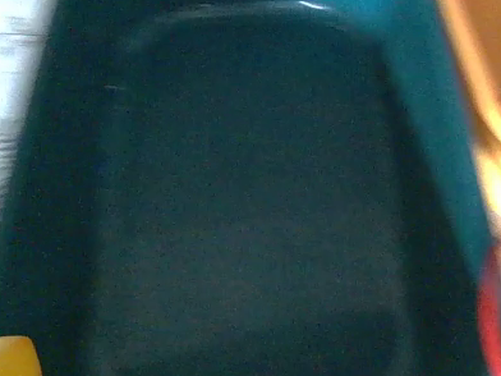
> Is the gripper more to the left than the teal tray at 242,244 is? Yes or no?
No.
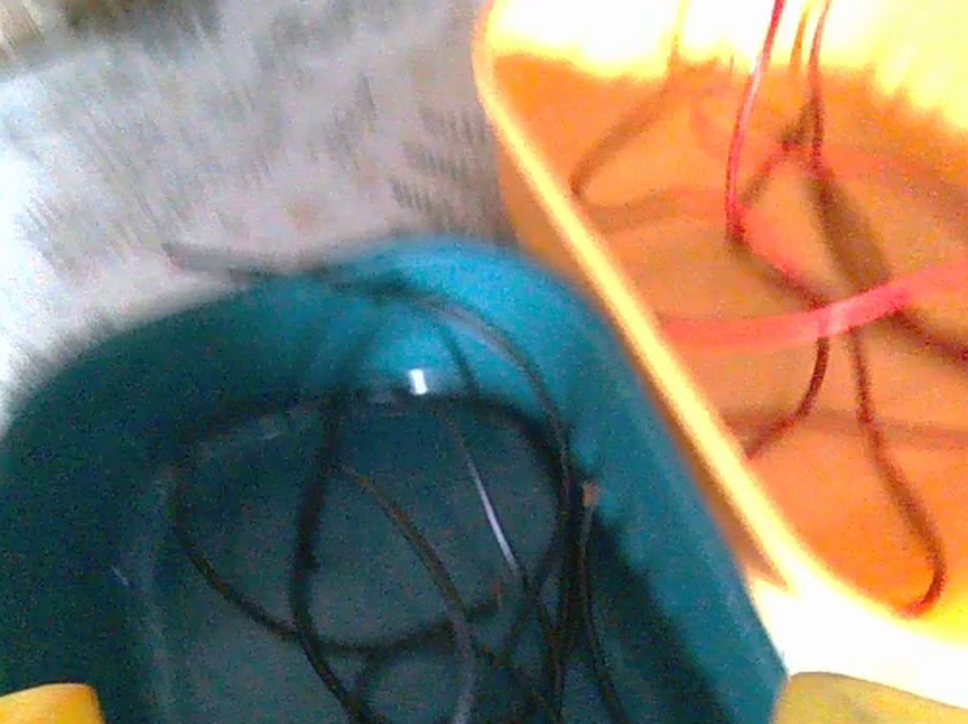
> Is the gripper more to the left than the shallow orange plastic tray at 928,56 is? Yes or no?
Yes.
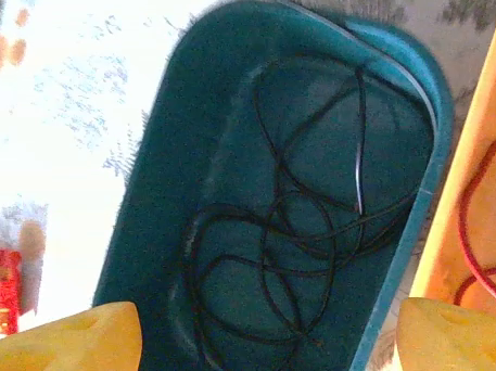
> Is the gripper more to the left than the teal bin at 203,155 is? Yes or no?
No.
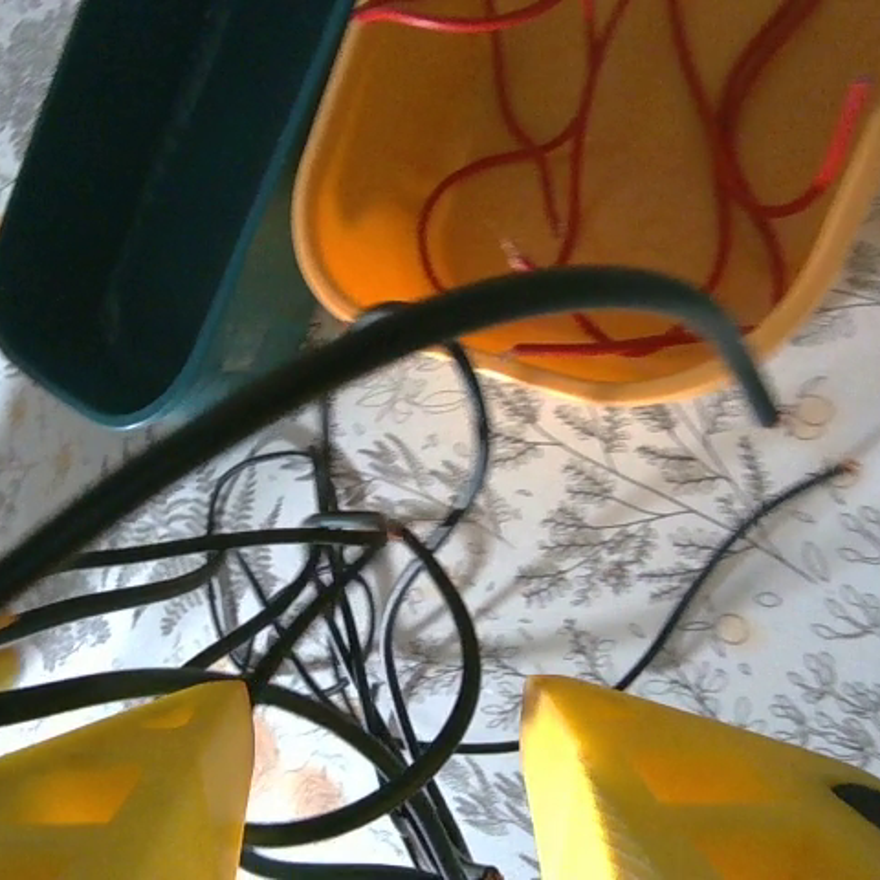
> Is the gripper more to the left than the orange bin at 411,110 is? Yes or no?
Yes.
